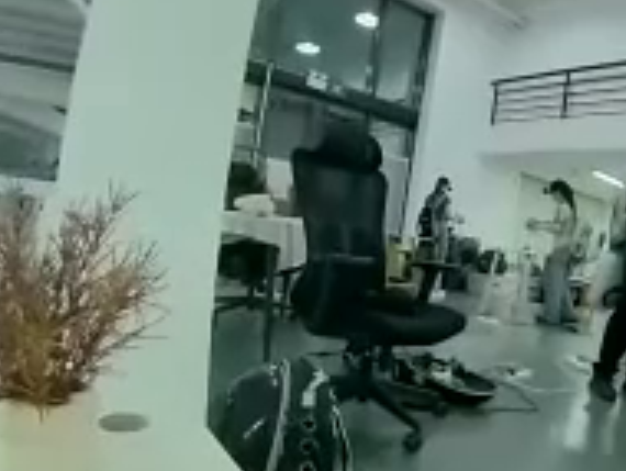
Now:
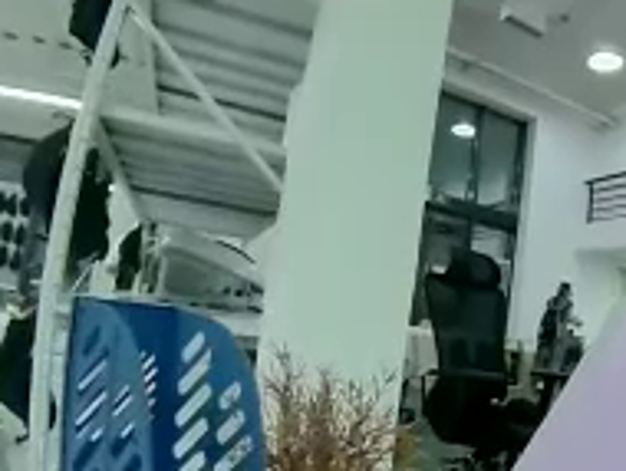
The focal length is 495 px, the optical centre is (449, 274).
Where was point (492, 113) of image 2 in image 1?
[398, 2]
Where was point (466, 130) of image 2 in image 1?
[369, 19]
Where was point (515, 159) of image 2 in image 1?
[420, 53]
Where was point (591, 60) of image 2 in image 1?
out of view
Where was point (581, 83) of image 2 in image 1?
out of view
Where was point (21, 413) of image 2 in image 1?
out of view
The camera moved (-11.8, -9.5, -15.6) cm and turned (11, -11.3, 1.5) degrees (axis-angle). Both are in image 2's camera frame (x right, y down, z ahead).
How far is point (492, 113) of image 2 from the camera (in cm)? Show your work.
Same point in image 1: (398, 2)
Lens distortion: too large to triangulate
Depth by eye: about 780.7 cm
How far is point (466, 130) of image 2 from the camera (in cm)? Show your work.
Same point in image 1: (369, 19)
Lens distortion: too large to triangulate
Depth by eye: about 757.0 cm
